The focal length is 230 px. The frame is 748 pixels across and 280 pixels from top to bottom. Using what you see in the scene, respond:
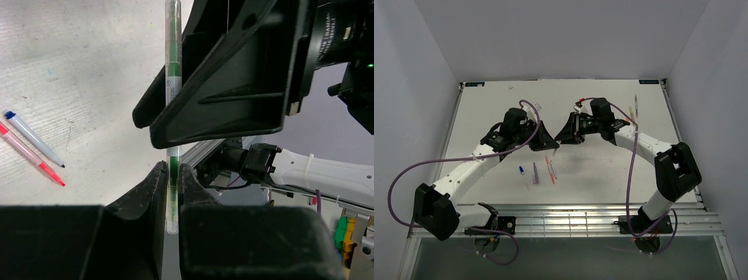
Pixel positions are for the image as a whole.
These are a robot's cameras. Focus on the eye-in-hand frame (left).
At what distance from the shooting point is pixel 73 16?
0.269 metres

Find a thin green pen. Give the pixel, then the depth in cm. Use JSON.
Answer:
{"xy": [172, 70], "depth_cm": 12.7}

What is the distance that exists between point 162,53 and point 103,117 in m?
0.151

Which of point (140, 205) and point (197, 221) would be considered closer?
point (197, 221)

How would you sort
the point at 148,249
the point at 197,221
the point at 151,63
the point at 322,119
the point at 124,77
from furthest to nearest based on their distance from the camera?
the point at 322,119
the point at 151,63
the point at 124,77
the point at 148,249
the point at 197,221

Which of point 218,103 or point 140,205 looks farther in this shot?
point 218,103

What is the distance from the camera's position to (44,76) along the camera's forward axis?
25.7 cm

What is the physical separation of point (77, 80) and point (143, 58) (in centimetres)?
11.4

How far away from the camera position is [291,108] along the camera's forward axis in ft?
0.469

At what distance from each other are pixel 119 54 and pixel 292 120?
604mm

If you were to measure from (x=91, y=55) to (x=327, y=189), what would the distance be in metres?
0.441

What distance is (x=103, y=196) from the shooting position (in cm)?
34.5

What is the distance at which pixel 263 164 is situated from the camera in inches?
18.88

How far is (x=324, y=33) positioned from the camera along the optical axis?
0.462ft

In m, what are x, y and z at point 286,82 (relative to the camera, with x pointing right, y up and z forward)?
(0.057, 0.033, 0.126)

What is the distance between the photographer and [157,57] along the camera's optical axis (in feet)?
1.245

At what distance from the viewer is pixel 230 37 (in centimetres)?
11.7

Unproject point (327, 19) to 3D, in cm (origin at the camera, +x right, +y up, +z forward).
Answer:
(8.9, 7.5, 13.9)
